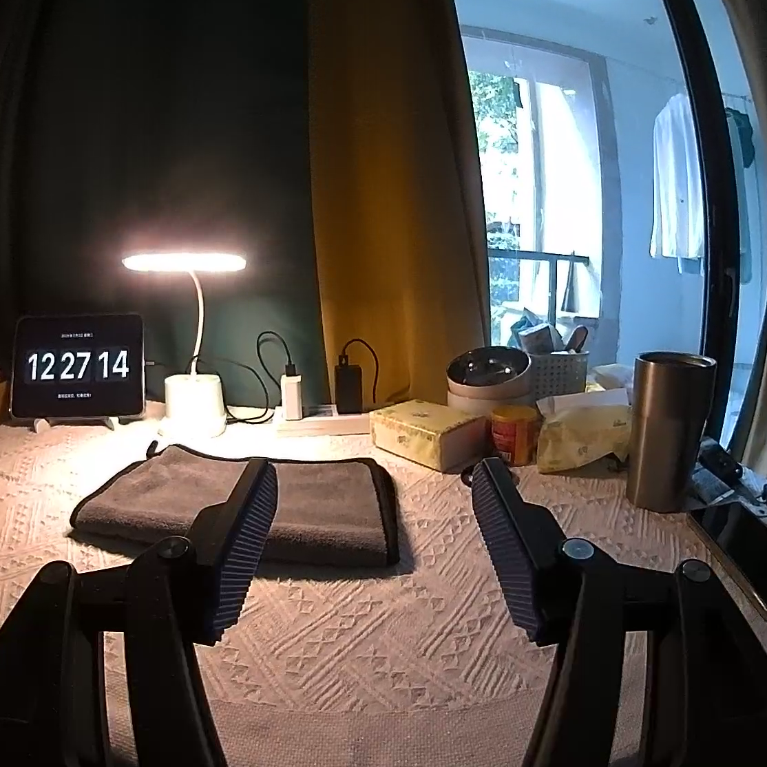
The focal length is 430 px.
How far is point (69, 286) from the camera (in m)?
0.627
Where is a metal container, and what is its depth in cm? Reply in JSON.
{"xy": [673, 383], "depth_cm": 31.9}
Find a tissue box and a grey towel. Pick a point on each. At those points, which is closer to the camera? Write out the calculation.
Tissue box: at (435, 436), depth ≈ 47.6 cm
Grey towel: at (336, 511), depth ≈ 37.9 cm
Comparison: 37.9 < 47.6
Closer: grey towel
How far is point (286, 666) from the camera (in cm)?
20.2
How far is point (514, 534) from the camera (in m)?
0.082
